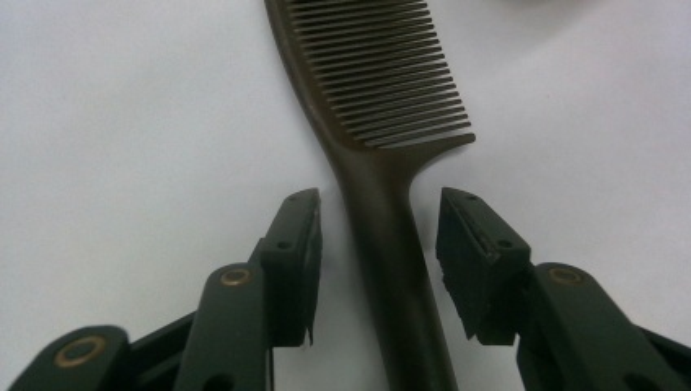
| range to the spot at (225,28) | 115 millimeters. |
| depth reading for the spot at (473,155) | 119 millimeters. |
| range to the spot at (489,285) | 70 millimeters. |
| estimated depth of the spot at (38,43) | 110 millimeters. |
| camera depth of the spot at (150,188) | 110 millimeters. |
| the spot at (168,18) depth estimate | 114 millimeters. |
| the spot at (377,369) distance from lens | 112 millimeters. |
